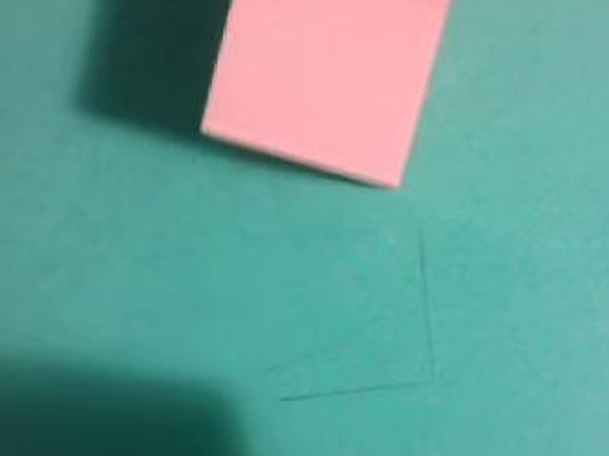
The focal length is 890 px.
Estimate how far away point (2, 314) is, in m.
0.159
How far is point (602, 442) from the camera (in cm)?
16.9
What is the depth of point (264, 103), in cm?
12.7
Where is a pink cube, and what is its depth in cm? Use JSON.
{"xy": [331, 37], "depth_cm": 12.6}
